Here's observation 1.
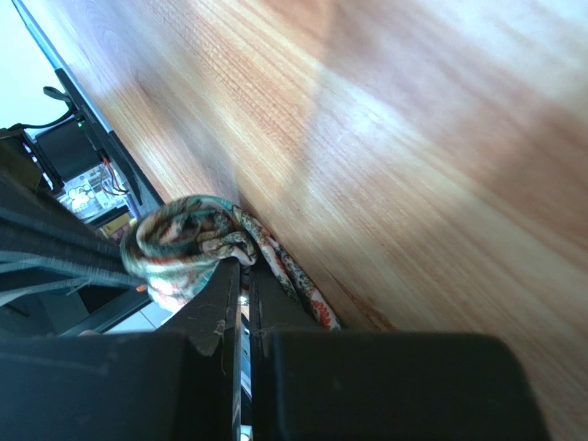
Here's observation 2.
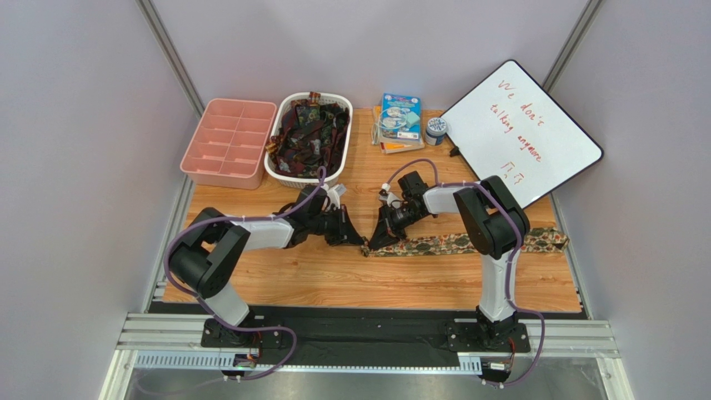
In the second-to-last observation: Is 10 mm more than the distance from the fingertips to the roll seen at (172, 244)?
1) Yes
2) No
2
